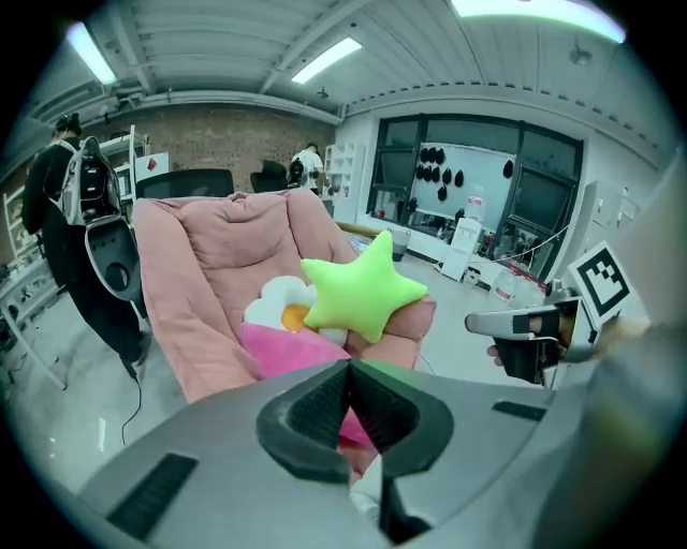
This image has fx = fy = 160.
pixel <462, 371> camera range:
0.93 metres
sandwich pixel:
can't see any sandwich
farther from viewpoint pixel <473, 234> vs the green star at pixel <360, 288>:
pixel <473, 234>
